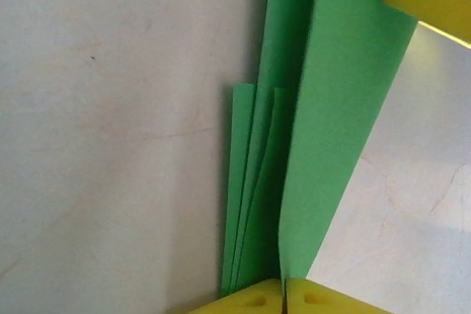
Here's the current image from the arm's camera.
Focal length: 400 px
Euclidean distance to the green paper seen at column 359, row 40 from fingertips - 64 mm.
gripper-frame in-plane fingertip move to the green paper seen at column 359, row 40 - Right: 18 mm / up: 54 mm.
